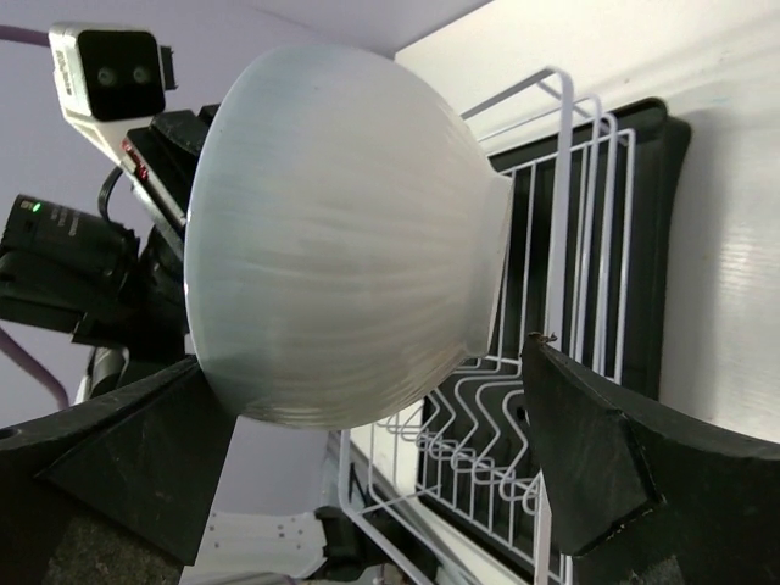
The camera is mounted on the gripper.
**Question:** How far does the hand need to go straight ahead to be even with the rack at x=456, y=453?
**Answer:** 12 centimeters

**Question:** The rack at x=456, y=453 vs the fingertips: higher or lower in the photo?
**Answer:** lower

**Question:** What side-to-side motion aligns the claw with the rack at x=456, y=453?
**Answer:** 7 centimeters to the right

